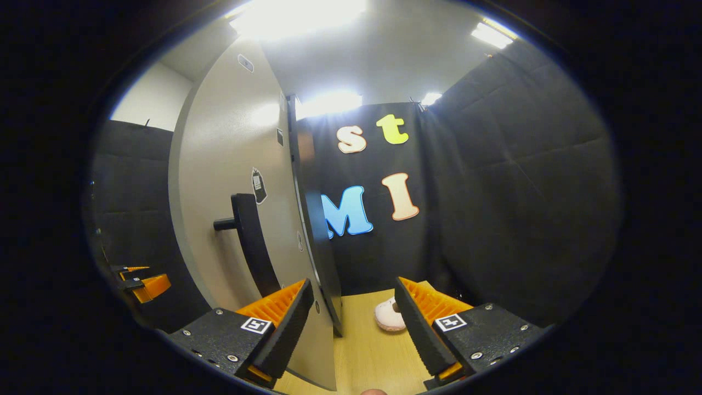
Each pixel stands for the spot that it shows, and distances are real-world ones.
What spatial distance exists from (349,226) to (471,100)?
108.9cm

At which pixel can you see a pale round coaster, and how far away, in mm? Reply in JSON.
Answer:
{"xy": [389, 318], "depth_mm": 461}

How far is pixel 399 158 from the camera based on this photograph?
3.485ft

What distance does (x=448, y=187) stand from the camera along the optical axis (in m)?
0.892

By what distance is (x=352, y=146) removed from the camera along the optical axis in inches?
43.45

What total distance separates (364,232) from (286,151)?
711 millimetres

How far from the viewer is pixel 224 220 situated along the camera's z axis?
0.395 ft

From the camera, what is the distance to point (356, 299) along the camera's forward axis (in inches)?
28.45

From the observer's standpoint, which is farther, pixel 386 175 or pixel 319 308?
pixel 386 175

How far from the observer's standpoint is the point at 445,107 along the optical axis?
841 millimetres

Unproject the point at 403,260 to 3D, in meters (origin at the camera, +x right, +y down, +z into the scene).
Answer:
(0.298, 0.385, 0.923)

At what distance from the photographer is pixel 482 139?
636 millimetres

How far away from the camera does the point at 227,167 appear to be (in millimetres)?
154

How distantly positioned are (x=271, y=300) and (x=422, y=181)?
3.482 feet

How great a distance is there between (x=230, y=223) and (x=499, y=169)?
0.914 m

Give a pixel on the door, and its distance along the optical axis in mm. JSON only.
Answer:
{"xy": [231, 164], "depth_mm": 161}

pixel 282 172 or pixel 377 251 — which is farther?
pixel 377 251

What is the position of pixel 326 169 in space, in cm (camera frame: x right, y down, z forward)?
(-15.6, -22.3, 105.3)
